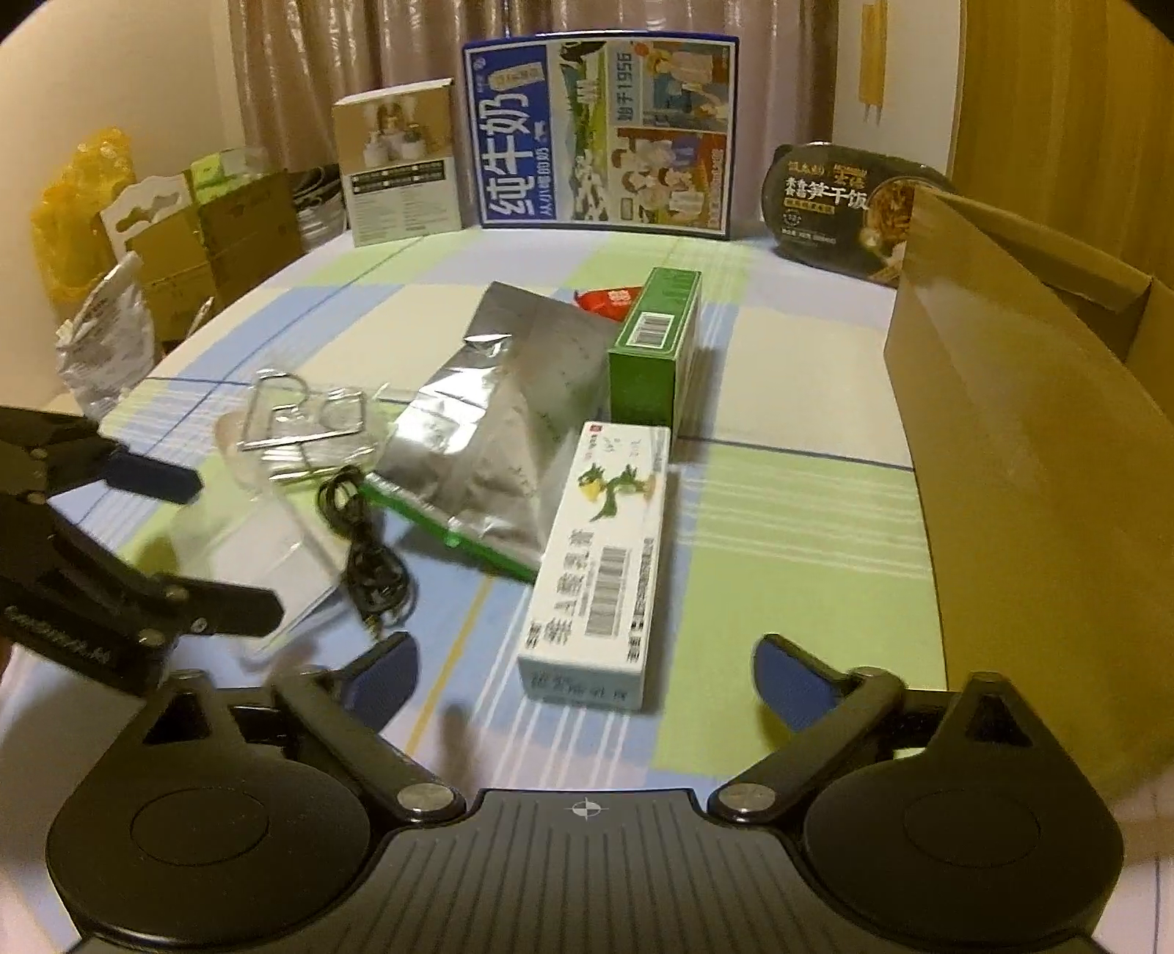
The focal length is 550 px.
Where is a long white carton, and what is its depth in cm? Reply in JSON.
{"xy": [602, 558], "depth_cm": 18.7}
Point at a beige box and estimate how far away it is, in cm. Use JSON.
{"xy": [400, 162], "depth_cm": 49.7}
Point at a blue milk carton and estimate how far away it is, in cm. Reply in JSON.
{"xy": [602, 133], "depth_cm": 46.1}
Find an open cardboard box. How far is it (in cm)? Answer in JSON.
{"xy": [1028, 441], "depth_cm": 12.8}
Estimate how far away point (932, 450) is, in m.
0.225
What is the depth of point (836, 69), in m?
0.913
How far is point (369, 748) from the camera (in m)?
0.067
